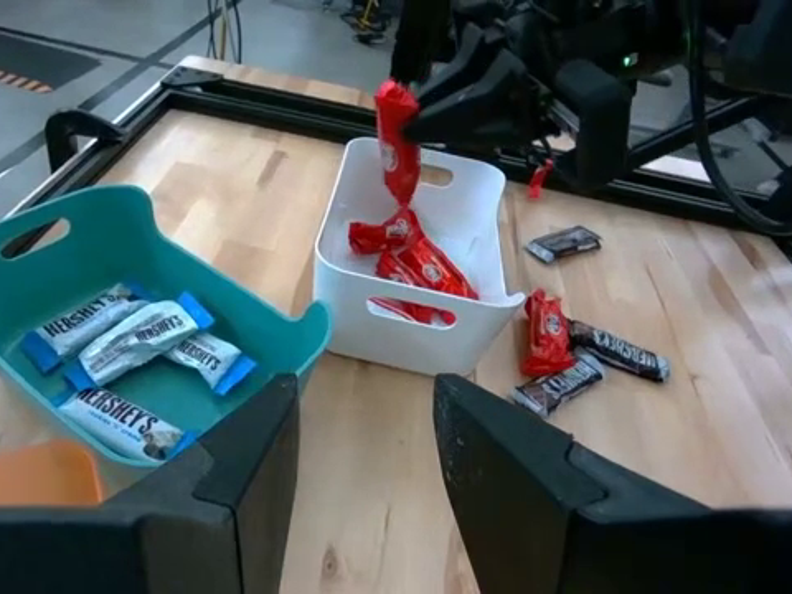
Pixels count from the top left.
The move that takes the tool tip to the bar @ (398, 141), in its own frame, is 0.04 metres to the right, 0.04 metres up and 0.26 metres forward.
